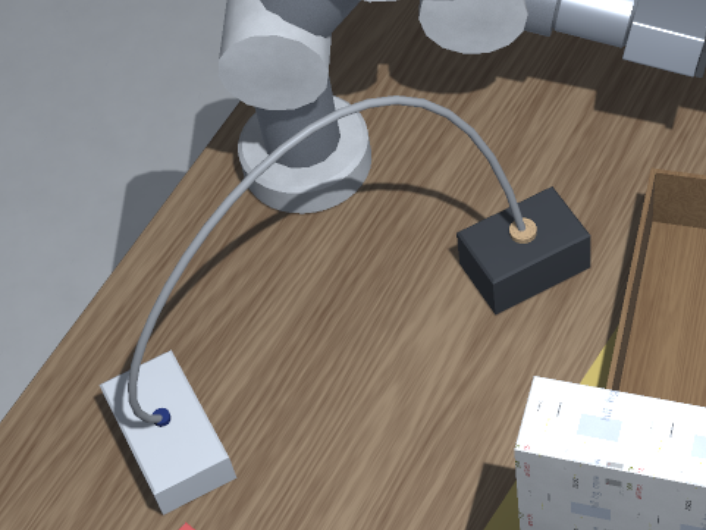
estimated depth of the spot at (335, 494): 1.17 metres
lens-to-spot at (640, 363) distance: 1.20 metres
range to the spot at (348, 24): 1.45 metres
